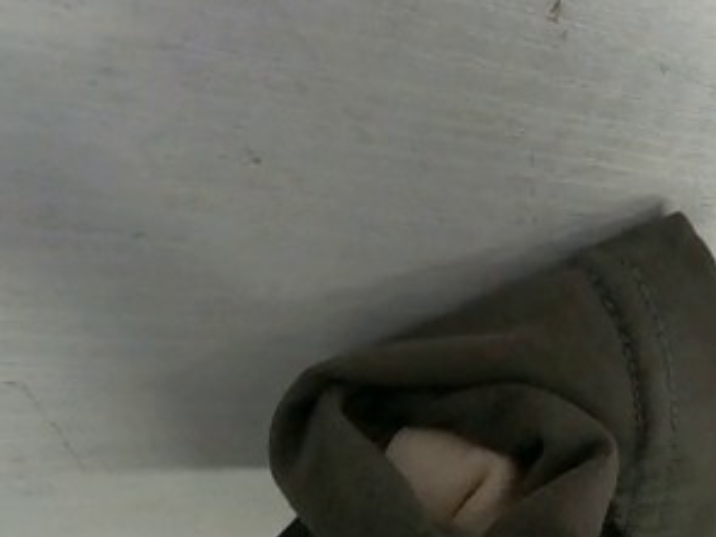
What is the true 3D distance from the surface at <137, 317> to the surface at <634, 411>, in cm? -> 6.5 cm
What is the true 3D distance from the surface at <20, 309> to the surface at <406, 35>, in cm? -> 5.5 cm
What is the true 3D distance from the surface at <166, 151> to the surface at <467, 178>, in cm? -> 3.6 cm
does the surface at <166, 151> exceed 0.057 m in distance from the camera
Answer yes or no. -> Yes
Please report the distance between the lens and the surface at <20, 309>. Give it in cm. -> 11.8 cm
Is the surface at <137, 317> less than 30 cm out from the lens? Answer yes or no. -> Yes
